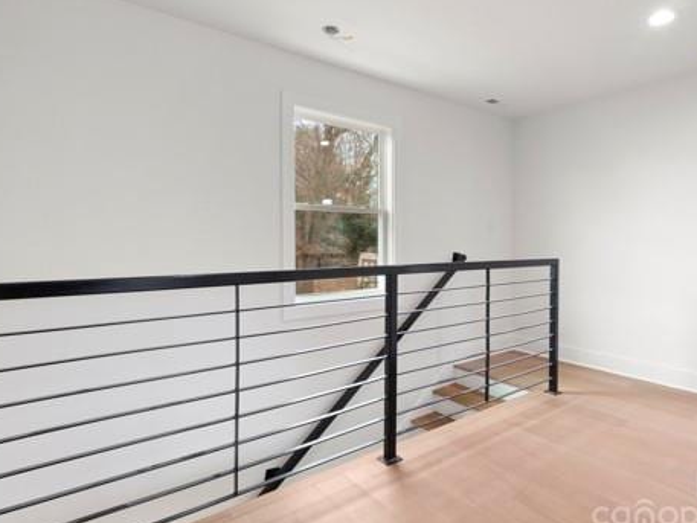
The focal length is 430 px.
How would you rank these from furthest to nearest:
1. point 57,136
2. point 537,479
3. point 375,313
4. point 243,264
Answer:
1. point 375,313
2. point 243,264
3. point 57,136
4. point 537,479

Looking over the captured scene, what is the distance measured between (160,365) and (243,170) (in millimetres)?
1254

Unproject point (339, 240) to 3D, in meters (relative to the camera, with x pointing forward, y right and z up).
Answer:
(3.30, -0.06, 0.17)

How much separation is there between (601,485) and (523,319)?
2503mm

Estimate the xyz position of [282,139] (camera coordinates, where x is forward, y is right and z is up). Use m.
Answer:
(2.90, -0.43, 0.83)

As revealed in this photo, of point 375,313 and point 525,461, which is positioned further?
point 375,313

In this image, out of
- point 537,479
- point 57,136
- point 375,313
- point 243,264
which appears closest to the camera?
point 537,479

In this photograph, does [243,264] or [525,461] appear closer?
[525,461]

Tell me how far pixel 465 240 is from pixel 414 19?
2.08 metres

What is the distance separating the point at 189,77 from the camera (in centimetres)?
258

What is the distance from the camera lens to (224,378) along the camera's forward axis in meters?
2.78

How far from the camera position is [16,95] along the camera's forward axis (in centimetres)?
216

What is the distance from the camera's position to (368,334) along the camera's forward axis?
3366 millimetres

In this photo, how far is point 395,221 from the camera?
136 inches

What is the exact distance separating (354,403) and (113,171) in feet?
7.55

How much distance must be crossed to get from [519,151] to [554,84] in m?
1.02

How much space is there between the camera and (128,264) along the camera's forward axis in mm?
2438

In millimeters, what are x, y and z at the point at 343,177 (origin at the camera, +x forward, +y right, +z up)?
(3301, -24, 653)

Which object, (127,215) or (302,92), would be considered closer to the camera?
(127,215)

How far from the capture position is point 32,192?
7.27ft

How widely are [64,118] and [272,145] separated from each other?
1102mm

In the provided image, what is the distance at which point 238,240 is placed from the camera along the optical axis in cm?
278

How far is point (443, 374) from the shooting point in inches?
151
